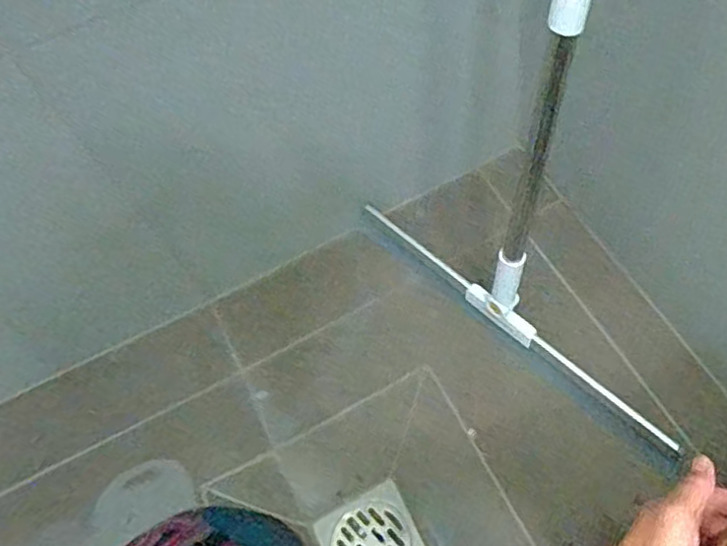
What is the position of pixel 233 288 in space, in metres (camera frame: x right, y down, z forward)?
(-0.161, 0.019, 0.867)

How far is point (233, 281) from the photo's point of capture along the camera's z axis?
0.863 metres

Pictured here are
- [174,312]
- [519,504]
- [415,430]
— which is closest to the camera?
[519,504]

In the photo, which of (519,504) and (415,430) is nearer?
(519,504)

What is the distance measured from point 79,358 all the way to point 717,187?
2.543 feet

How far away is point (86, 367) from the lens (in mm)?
848

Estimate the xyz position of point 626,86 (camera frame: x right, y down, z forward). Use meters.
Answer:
(0.302, -0.215, 0.710)

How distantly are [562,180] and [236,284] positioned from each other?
433 mm

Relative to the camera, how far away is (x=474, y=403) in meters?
0.749

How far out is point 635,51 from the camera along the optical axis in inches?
27.38

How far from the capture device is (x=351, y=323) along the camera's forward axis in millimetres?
820

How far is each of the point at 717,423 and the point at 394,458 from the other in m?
0.365

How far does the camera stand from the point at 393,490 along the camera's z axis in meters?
0.730

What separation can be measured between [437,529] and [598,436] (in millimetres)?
201

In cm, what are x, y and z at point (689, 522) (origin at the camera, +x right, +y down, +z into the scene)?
(20.2, 15.5, 38.2)

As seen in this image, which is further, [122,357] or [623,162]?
[122,357]

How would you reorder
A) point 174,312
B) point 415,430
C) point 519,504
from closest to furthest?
point 519,504, point 415,430, point 174,312

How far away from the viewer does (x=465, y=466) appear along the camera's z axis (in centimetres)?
71.5

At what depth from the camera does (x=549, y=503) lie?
67.2cm

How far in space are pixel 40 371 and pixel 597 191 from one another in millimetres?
689

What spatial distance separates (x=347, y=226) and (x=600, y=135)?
355mm

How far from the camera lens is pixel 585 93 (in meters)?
0.730
